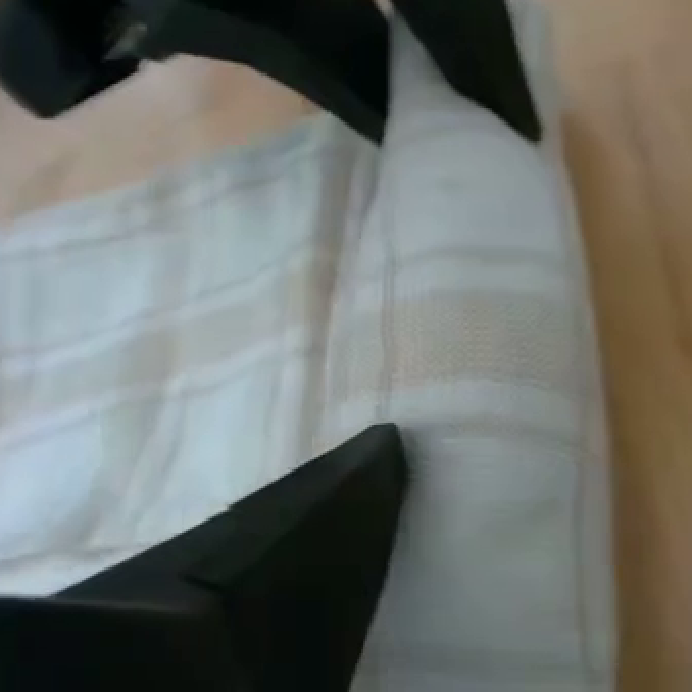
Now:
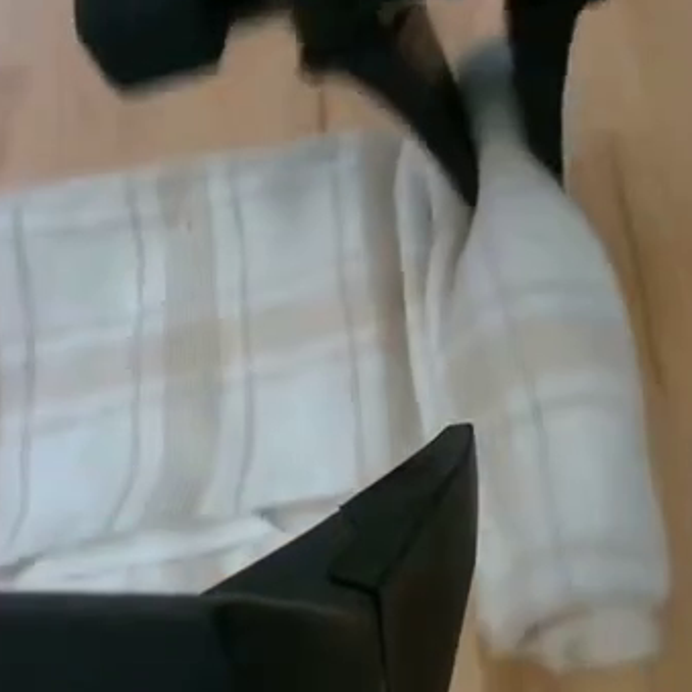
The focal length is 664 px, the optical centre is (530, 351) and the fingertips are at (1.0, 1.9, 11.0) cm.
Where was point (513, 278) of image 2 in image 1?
[404, 246]
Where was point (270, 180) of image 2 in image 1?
[241, 175]
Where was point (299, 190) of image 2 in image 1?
[265, 182]
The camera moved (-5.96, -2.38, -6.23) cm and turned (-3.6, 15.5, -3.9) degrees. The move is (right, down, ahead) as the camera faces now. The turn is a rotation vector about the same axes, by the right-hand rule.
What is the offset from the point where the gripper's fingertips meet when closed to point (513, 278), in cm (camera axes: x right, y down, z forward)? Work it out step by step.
In image 1: (404, 246)
Lens distortion: small
Corrected for the turn = (404, 246) rotated by (3.6, -15.5, 3.9) degrees = (210, 175)
Shift in x = 210 - 513 = -303 px
Pixels from centre = 210 - 530 = -320 px
Depth = (focal length × move right - pixels from centre × move ahead) / shift = (664 × (-5.96) - (-320) × (-6.23)) / (-303) = (-3957.44 - 1993.6) / (-303) = -5951.04 / (-303) = 19.6 cm
Right of the camera = (x - centre x) × depth / focal length = (513 - 530) × 19.6 / 664 = -0.5 cm
Down from the camera = (y - centre y) × depth / focal length = (278 - 351) × 19.6 / 664 = -2.2 cm
Offset = (right, down, depth) - fingertips = (-0.5, -2.2, 19.6) - (1.0, 1.9, 11.0) = (-1.5, -4.1, 8.6) cm
Between the fingers? no
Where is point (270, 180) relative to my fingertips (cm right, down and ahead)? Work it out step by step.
In image 1: (241, 175)
Lens distortion: small
Corrected for the turn = (241, 175) rotated by (3.6, -15.5, 3.9) degrees = (0, 63)
Shift in x = 0 - 270 = -270 px
Pixels from centre = 0 - 530 = -530 px
Depth = (focal length × move right - pixels from centre × move ahead) / shift = (664 × (-5.96) - (-530) × (-6.23)) / (-270) = (-3957.44 - 3301.9) / (-270) = -7259.34 / (-270) = 26.9 cm
Right of the camera = (x - centre x) × depth / focal length = (270 - 530) × 26.9 / 664 = -10.5 cm
Down from the camera = (y - centre y) × depth / focal length = (180 - 351) × 26.9 / 664 = -6.9 cm
Offset = (right, down, depth) - fingertips = (-10.5, -6.9, 26.9) - (1.0, 1.9, 11.0) = (-11.5, -8.8, 15.9) cm
Between the fingers? no
